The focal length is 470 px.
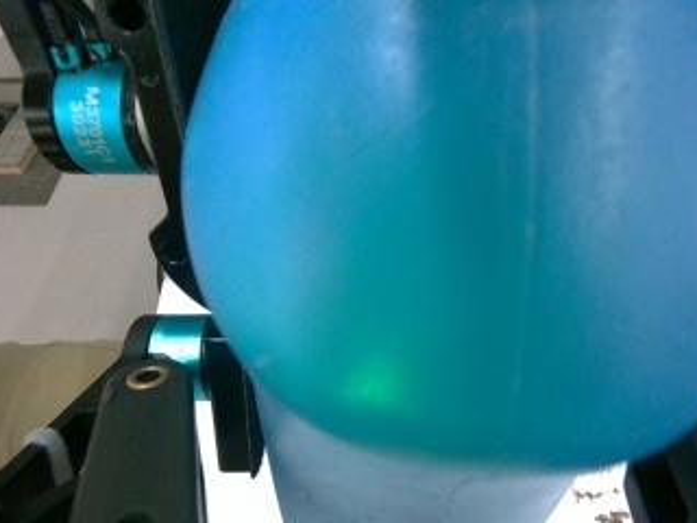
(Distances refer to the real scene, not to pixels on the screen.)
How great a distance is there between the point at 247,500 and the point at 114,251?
3.415 feet

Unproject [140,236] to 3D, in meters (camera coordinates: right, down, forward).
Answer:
(-0.512, -0.062, 1.151)

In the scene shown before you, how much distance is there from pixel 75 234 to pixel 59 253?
0.064 m

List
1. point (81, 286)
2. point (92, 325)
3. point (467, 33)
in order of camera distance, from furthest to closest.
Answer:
point (81, 286) > point (92, 325) > point (467, 33)

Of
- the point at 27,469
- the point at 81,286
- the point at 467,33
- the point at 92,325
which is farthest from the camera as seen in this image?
the point at 81,286

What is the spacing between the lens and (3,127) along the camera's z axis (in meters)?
1.385

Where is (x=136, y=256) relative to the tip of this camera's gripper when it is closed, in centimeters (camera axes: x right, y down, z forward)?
(-51.2, -2.1, 100.1)

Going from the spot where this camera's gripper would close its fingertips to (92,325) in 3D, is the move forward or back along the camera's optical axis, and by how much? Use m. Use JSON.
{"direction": "forward", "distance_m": 0.888}

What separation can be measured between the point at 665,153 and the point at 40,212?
1442mm

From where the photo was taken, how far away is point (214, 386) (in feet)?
0.297

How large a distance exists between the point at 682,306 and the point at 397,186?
0.106ft

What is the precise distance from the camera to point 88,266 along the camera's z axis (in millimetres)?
1100

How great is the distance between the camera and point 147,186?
1257mm

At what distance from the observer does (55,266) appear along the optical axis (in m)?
1.103

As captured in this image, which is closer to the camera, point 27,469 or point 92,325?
point 27,469

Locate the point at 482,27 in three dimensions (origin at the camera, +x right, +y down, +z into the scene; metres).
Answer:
(0.013, -0.022, 0.044)

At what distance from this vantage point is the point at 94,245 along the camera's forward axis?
1.139 meters

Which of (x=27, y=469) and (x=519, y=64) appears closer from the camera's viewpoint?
(x=519, y=64)

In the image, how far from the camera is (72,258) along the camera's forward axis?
111.7 cm

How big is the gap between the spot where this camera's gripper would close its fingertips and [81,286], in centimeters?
113.7

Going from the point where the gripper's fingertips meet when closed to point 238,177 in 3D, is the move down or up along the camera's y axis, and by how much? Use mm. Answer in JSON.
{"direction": "up", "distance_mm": 17}

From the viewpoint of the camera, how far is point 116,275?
108.2 centimetres

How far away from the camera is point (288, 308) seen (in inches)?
1.96

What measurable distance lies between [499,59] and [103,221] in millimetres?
1309

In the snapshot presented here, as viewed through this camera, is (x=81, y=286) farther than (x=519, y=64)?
Yes

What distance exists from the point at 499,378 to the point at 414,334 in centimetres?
1.0

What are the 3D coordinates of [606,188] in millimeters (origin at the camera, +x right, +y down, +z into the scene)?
(25, -7, 46)
